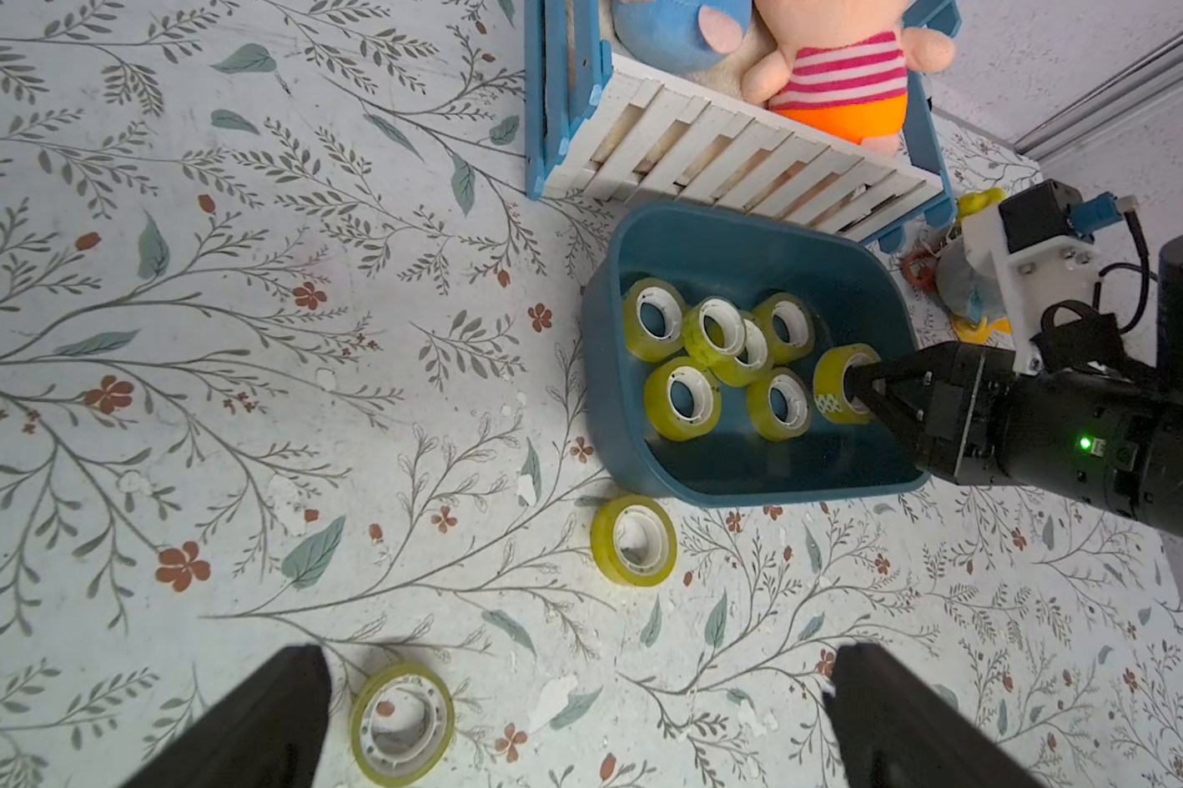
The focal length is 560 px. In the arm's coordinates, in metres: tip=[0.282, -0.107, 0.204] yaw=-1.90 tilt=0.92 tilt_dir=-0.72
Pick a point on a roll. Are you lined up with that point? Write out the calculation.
Roll: at (403, 723)
Where the gripper would land if it went straight down: (408, 615)
Error right in the image ≈ 0.002 m
Error up in the image ≈ -0.043 m
Image right, in the arm's axes = (cos(yaw), sin(yaw)) = (cos(-1.90), sin(-1.90)) = (-0.323, -0.946)
Image up, in the arm's axes = (-sin(yaw), cos(yaw)) = (0.946, -0.323)
Move = error right · image right + error up · image up = 0.002 · (-0.323, -0.946) + (-0.043) · (0.946, -0.323) = (-0.041, 0.012) m
Target = tip + move = (0.282, -0.107) + (-0.041, 0.012) = (0.241, -0.095) m
Length of the move = √((-0.041)² + 0.012²) = 0.043 m
Lined up (within 0.02 m)? 0.043 ≥ 0.02, so no
